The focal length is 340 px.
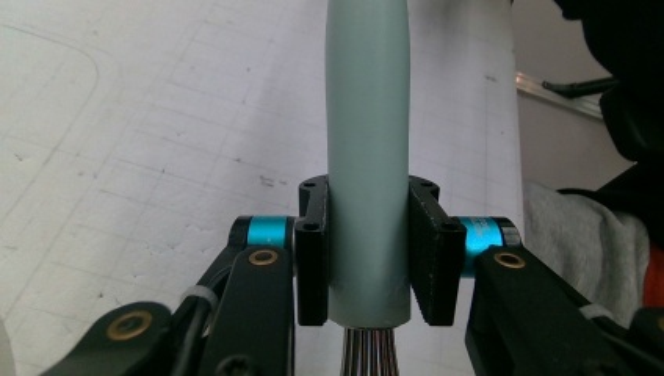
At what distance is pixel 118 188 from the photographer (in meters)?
0.176

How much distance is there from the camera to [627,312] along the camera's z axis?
0.970ft

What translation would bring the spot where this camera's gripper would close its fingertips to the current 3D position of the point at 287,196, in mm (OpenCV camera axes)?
(-35, -1, 80)

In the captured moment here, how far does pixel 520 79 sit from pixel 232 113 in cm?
128.6

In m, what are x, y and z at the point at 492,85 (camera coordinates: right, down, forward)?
(0.127, -0.080, 0.265)

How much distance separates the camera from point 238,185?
0.190 metres

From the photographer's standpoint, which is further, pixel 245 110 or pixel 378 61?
pixel 245 110

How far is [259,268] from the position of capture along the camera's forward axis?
0.209ft

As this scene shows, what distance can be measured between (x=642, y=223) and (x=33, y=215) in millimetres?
493

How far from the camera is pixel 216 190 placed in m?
0.186

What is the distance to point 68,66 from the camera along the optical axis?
203 millimetres

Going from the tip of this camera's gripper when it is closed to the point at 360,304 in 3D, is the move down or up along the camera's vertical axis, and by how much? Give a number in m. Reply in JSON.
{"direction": "down", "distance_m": 0.020}

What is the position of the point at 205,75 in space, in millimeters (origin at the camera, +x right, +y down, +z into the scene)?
(-81, -72, 219)

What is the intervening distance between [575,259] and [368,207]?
33.0cm

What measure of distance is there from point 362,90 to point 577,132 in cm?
133.1

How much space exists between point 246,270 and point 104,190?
0.496 ft

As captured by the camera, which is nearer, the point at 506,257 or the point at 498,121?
the point at 506,257

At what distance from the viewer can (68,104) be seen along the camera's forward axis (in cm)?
19.2

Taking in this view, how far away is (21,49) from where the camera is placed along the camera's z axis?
202 mm

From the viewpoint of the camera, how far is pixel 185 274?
16.4 cm

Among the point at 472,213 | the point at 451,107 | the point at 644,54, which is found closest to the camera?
the point at 472,213

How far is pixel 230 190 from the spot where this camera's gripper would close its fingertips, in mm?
100

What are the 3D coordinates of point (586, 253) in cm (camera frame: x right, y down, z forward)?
(24.2, 6.2, 31.8)

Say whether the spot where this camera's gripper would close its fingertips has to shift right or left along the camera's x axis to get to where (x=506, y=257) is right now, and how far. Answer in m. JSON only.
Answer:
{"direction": "right", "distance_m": 0.024}

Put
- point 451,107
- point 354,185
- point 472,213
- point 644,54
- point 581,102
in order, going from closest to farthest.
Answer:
point 354,185, point 472,213, point 451,107, point 644,54, point 581,102

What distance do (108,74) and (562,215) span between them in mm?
400

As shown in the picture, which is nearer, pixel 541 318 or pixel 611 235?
pixel 541 318
